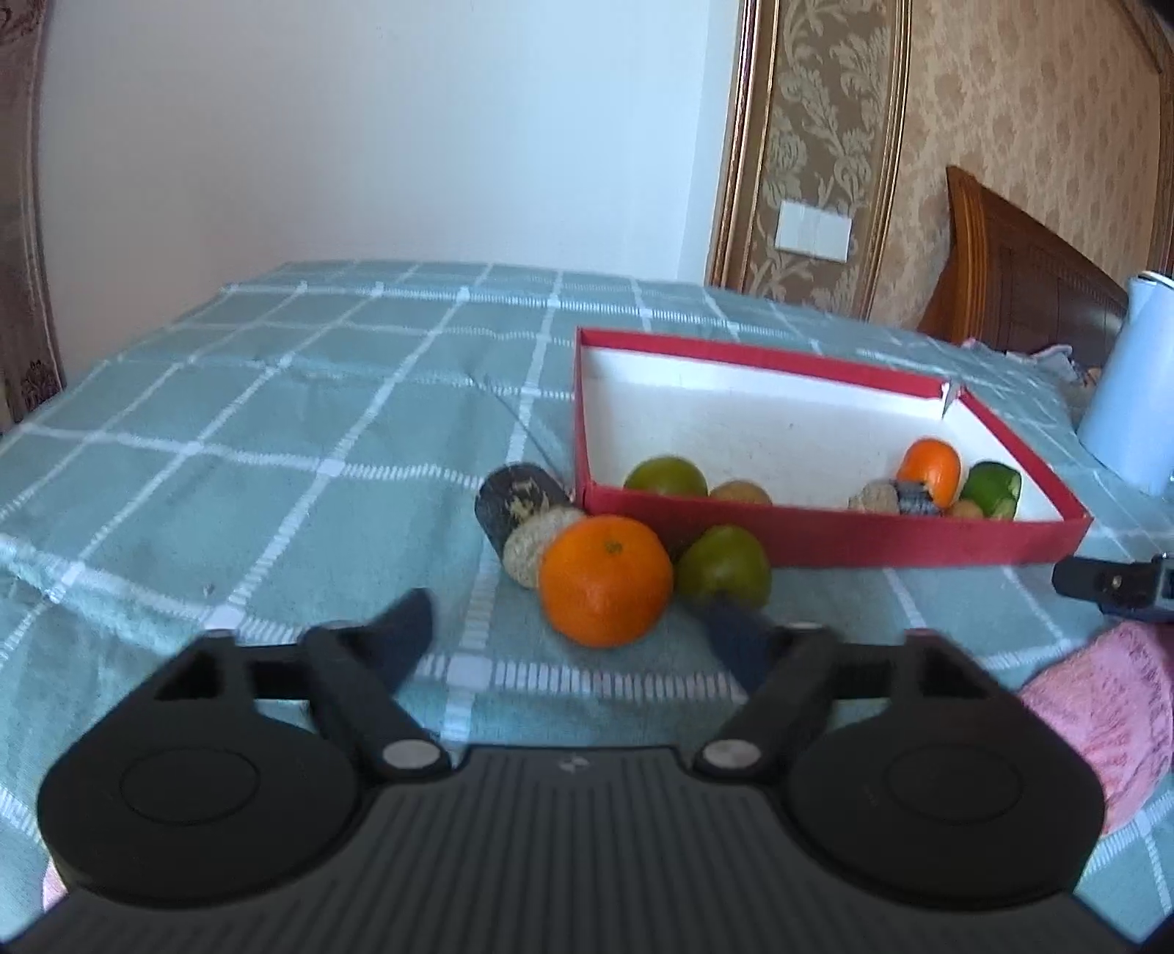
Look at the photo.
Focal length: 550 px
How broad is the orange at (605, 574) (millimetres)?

approximately 40 mm

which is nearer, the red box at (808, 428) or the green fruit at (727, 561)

the green fruit

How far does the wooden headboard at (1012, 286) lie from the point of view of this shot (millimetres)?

approximately 939 mm

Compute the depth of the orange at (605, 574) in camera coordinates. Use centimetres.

approximately 15.2 cm

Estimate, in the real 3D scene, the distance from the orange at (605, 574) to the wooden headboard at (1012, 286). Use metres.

approximately 1.388 m

